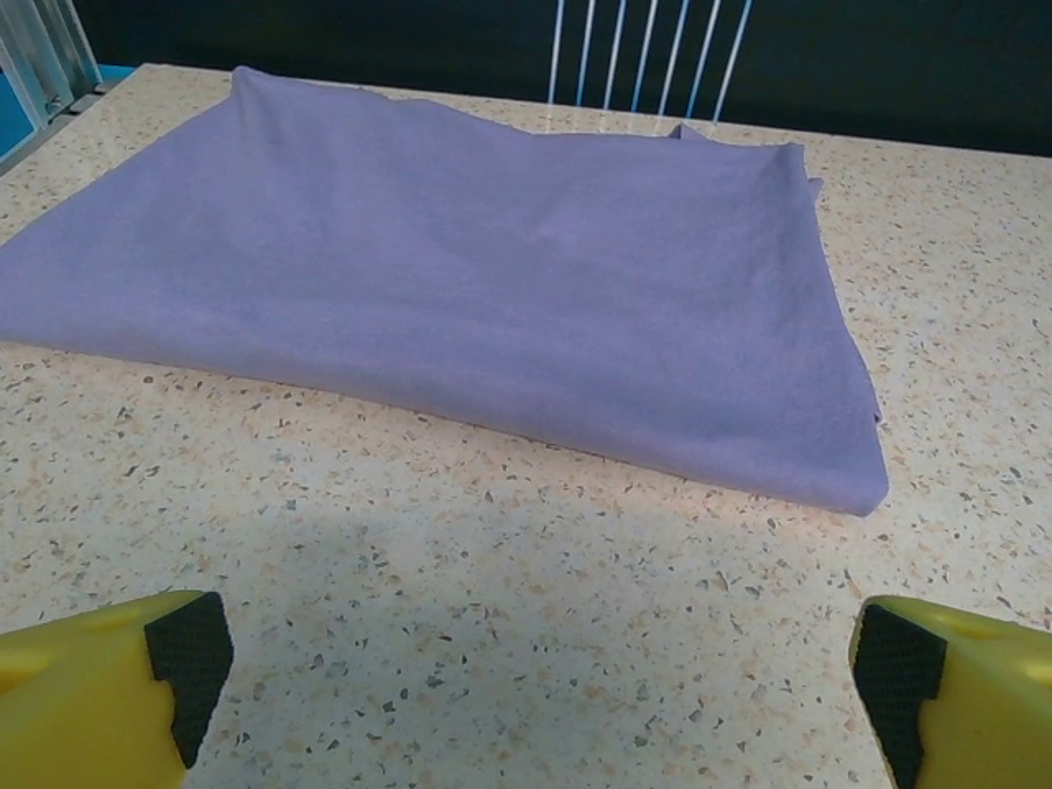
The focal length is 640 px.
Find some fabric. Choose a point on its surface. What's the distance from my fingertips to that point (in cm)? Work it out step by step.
Where the fingertips would meet: pixel (534, 628), depth ≈ 9.3 cm
Fabric: pixel (604, 295), depth ≈ 24.7 cm
Ahead = object depth − fingertip depth = 24.7 − 9.3 = 15.4 cm
Right of the fingertips ≈ 2.9 cm
Down from the fingertips ≈ -7.2 cm
Distance = √(ahead² + right² + down²) = √(15.4² + 2.9² + (-7.2)²) = 17.2 cm
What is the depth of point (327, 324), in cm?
21.3
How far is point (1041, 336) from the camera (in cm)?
27.9
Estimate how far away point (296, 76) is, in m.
0.42
